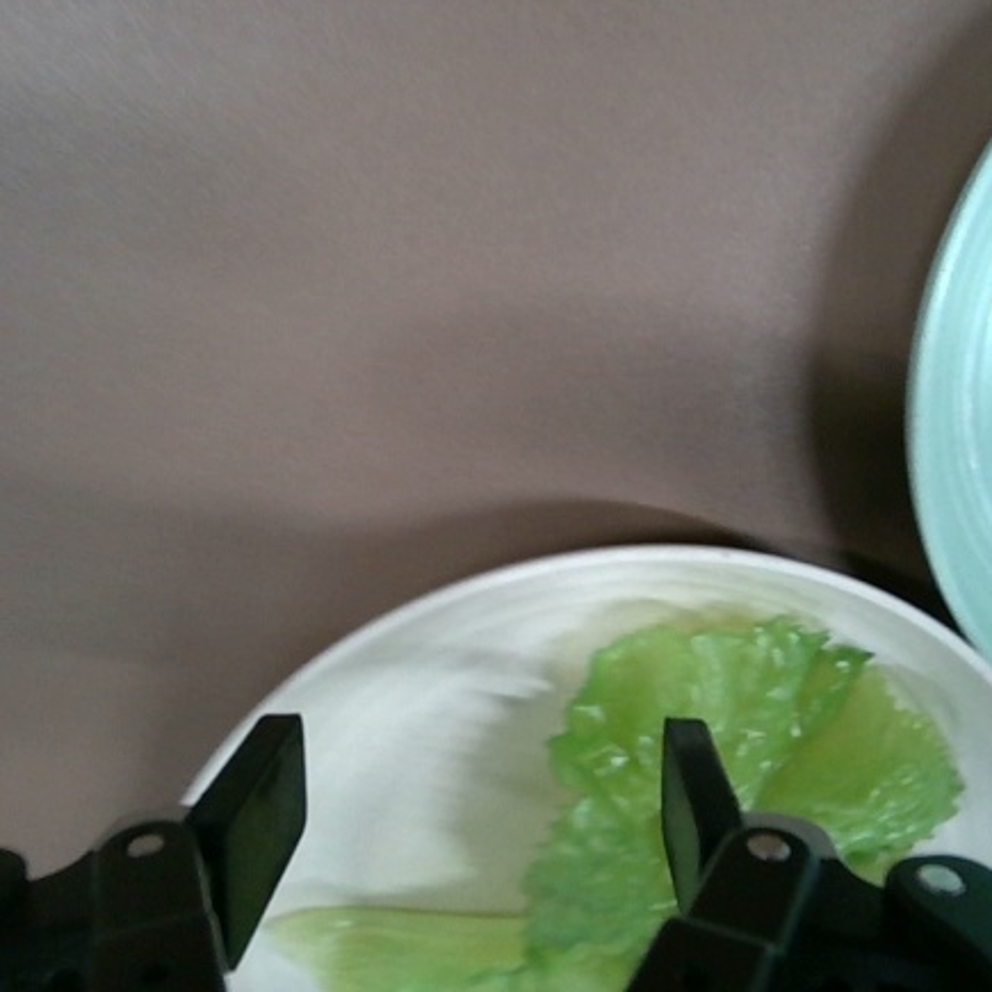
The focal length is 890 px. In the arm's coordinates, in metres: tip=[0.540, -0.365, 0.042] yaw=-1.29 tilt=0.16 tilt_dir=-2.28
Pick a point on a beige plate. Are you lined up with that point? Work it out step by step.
Beige plate: pixel (416, 696)
Where the gripper would land: (475, 693)
Error right in the image: about -0.013 m
Error up in the image: about 0.001 m
Image right, in the arm's axes = (cos(yaw), sin(yaw)) = (cos(-1.29), sin(-1.29)) = (0.277, -0.961)
Image up, in the arm's axes = (-sin(yaw), cos(yaw)) = (0.961, 0.277)
Move = error right * image right + error up * image up = -0.013 * (0.277, -0.961) + 0.001 * (0.961, 0.277) = (-0.003, 0.013) m
Goal = tip + move = (0.540, -0.365) + (-0.003, 0.013) = (0.537, -0.352) m
Length of the move = sqrt((-0.003)^2 + 0.013^2) = 0.013 m
Lined up (within 0.02 m)? 0.013 < 0.02, so yes
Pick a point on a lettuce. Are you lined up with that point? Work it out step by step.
Lettuce: pixel (790, 746)
Where the gripper would land: (475, 693)
Error right in the image: about 0.070 m
Error up in the image: about -0.012 m
Image right, in the arm's axes = (cos(yaw), sin(yaw)) = (cos(-1.29), sin(-1.29)) = (0.277, -0.961)
Image up, in the arm's axes = (-sin(yaw), cos(yaw)) = (0.961, 0.277)
Move = error right * image right + error up * image up = 0.070 * (0.277, -0.961) + (-0.012) * (0.961, 0.277) = (0.008, -0.071) m
Goal = tip + move = (0.540, -0.365) + (0.008, -0.071) = (0.548, -0.436) m
Length of the move = sqrt(0.008^2 + (-0.071)^2) = 0.071 m
Lined up (within 0.02 m)? 0.071 >= 0.02, so no
